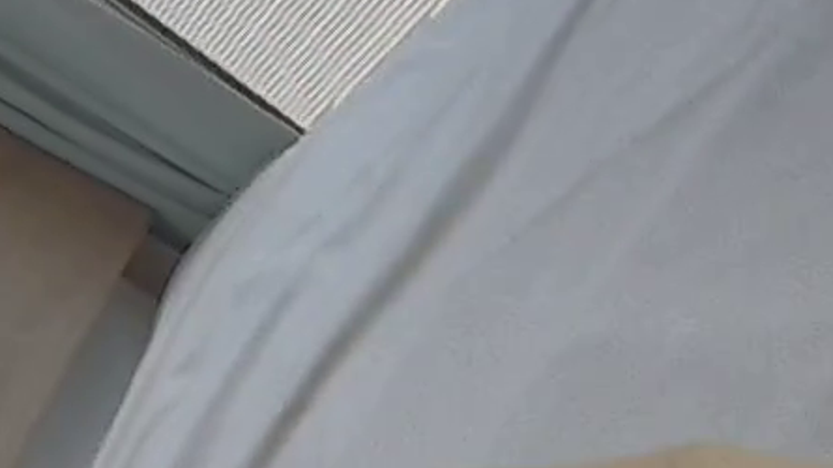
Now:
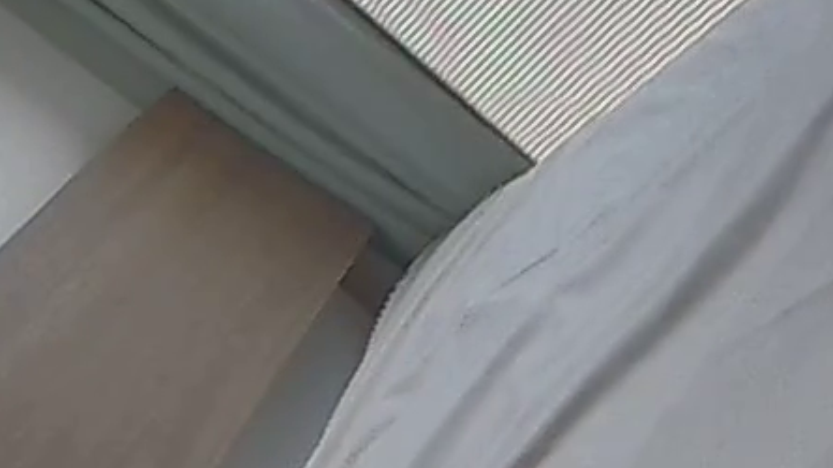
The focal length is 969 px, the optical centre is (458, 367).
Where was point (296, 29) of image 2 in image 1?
[57, 19]
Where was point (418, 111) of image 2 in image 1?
[185, 91]
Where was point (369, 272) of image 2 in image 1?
[150, 257]
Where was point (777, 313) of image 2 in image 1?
[506, 240]
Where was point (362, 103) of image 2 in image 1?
[129, 90]
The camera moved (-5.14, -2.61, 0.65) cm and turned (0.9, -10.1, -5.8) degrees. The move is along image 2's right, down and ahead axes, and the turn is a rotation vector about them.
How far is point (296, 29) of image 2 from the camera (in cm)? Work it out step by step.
In image 1: (57, 19)
Lens distortion: too large to triangulate
Depth by eye ≈ 130.9 cm
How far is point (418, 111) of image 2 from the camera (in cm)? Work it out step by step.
In image 1: (185, 91)
Lens distortion: too large to triangulate
Depth by eye ≈ 137.1 cm
